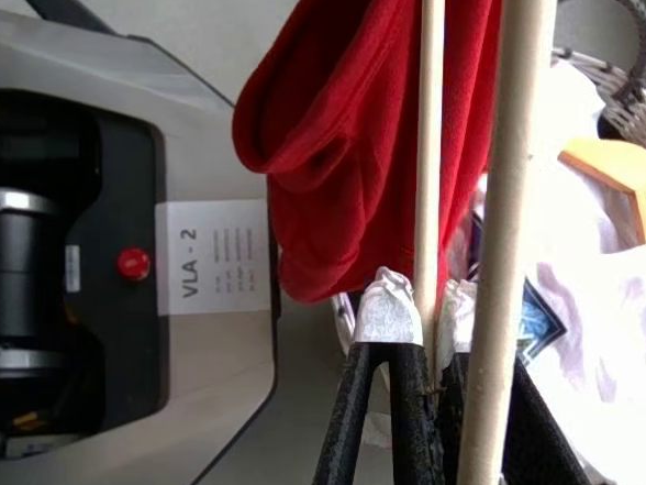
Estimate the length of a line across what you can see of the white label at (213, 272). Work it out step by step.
Real size: about 10.1 cm
Edges: (212, 202), (215, 313)
Apparent size = sqrt((215 - 212)^2 + (313 - 202)^2) = 111 px
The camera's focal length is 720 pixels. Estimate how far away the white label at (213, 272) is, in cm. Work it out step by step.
Depth = focal length * real size / apparent size = 720 * 10.1 / 111 = 65.5 cm
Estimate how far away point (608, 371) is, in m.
0.57
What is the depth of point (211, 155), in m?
0.66
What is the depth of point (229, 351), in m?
0.64
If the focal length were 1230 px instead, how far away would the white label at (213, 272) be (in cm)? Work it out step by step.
Depth = focal length * real size / apparent size = 1230 * 10.1 / 111 = 111.9 cm
